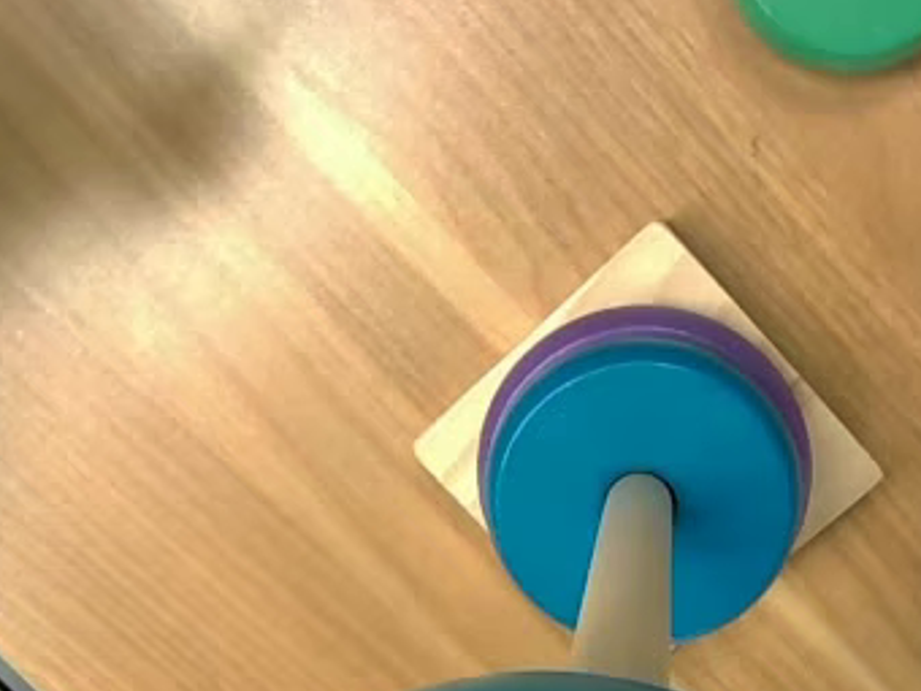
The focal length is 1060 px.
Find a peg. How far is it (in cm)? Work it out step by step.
Location: (629, 583)
Endpoints: (588, 566), (670, 583)
Apparent size = √((670 − 588)² + (583 − 566)²) = 84 px
Physical size ≈ 1.4 cm
Distance from the camera = focal length × physical size / apparent size = 1060 × 1.4 / 84 = 17.7 cm
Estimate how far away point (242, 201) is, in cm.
27.2
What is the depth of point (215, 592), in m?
0.300
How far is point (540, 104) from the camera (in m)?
0.260
